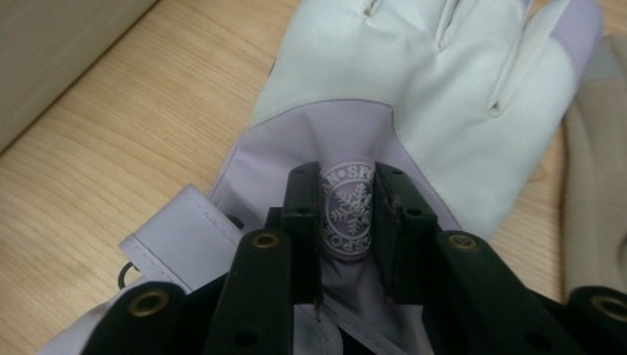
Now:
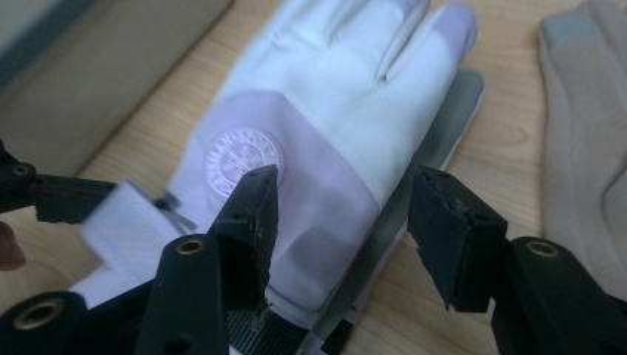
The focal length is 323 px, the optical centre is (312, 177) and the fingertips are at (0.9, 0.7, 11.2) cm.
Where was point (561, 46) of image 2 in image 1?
[587, 84]
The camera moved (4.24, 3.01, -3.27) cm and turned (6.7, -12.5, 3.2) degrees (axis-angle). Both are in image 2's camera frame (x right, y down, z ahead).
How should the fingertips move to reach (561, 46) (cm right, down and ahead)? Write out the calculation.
Same point in image 1: (587, 84)
Lens distortion: small
With the camera's turn undone = (587, 84) rotated by (-6.7, 12.5, -3.2) degrees = (719, 85)
Disparity in x = 719 - 561 = 158 px
Pixels from centre = 719 - 312 = 407 px
Depth = (focal length × move right - pixels from centre × move ahead) / disparity = (323 × 4.24 - 407 × (-3.27)) / 158 = (1369.52 - (-1330.89)) / 158 = 2700.41 / 158 = 17.1 cm
Right of the camera = (x - centre x) × depth / focal length = (561 - 312) × 17.1 / 323 = 13.2 cm
Down from the camera = (y - centre y) × depth / focal length = (46 - 177) × 17.1 / 323 = -6.9 cm
From the fingertips = (right, down, depth) - fingertips = (13.2, -6.9, 17.1) - (0.9, 0.7, 11.2) = (12.3, -7.6, 5.9) cm
Would the fingertips close on that exact spot? no
